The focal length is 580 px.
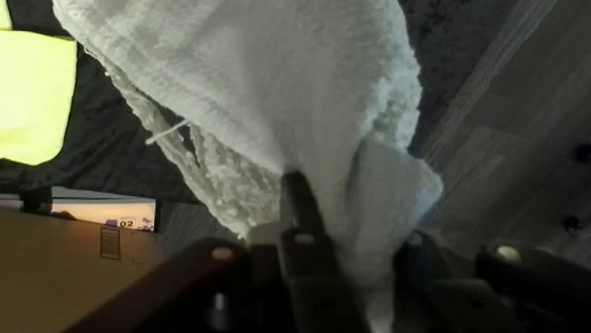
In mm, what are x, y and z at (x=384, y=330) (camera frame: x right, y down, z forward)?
(19, 36, 134)

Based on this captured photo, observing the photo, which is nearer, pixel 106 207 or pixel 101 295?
pixel 101 295

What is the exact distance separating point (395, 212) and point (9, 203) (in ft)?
3.601

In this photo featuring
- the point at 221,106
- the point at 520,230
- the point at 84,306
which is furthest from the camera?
the point at 520,230

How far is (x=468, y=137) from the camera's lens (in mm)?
1911

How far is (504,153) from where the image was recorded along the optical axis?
200.3 cm

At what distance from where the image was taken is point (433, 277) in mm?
113

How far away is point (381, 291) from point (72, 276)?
0.966m

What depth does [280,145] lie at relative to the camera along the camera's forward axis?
0.528 feet

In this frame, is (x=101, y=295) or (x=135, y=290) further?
(x=101, y=295)

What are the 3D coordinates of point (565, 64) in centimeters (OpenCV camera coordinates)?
(77.1, -29.7, 178.9)

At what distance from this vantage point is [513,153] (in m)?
2.013

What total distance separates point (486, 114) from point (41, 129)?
1567 mm

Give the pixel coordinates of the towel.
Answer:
(256,20)

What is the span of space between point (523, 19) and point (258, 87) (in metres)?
1.645

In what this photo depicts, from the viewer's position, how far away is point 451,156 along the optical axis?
195.8 centimetres

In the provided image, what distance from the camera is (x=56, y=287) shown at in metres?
0.956

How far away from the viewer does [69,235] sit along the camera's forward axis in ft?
3.501
